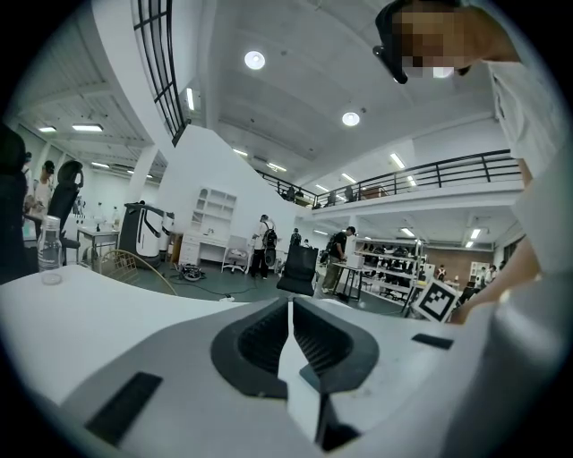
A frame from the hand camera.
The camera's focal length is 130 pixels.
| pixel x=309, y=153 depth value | 653 cm |
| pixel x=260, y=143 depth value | 637 cm |
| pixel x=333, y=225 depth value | 712 cm |
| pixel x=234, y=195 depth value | 333 cm |
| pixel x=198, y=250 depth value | 265 cm |
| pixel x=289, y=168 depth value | 825 cm |
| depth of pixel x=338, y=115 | 396 cm |
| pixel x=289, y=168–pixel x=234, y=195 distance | 597 cm |
